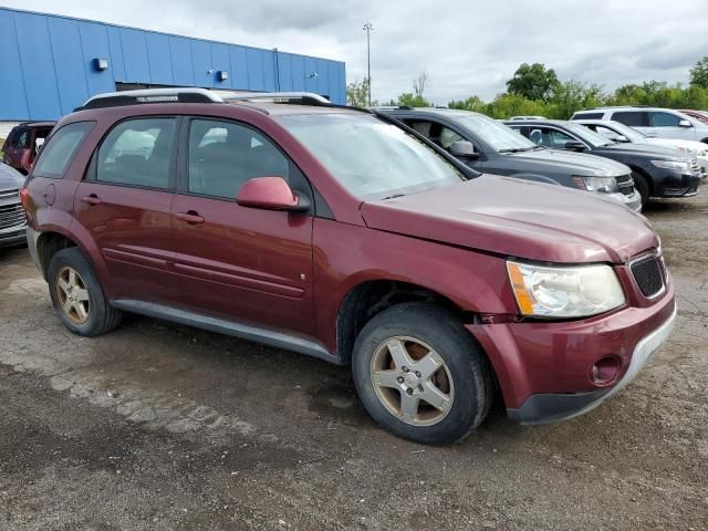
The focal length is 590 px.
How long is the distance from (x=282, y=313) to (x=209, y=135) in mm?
1207

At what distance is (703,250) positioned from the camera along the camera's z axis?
6.99 meters

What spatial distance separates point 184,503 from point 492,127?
6657 mm

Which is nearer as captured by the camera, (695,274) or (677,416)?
(677,416)

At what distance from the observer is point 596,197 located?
3602 millimetres

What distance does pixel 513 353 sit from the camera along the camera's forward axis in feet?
8.49

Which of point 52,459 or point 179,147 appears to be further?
point 179,147

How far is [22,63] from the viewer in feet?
67.4

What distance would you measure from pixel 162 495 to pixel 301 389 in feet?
3.82

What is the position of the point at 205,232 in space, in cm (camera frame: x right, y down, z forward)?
(-88, -19, 349)

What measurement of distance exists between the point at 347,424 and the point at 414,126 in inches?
208

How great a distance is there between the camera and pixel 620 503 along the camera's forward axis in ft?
8.16

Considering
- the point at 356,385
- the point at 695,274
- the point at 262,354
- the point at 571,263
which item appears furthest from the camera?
the point at 695,274

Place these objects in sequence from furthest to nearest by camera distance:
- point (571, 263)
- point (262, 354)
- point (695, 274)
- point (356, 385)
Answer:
point (695, 274) → point (262, 354) → point (356, 385) → point (571, 263)

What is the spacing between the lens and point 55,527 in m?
2.42

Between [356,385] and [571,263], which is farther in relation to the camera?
[356,385]

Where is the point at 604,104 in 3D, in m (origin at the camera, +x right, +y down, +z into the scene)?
(14.22, -9.13, 33.41)

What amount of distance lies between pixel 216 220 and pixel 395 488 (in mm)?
1792

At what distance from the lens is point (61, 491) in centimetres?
265

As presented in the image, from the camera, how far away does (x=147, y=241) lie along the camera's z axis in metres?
3.82

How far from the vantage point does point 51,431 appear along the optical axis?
3.17 meters

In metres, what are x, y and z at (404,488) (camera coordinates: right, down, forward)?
(0.22, 0.99, 2.63)

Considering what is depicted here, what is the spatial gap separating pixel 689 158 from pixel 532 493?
28.9 ft
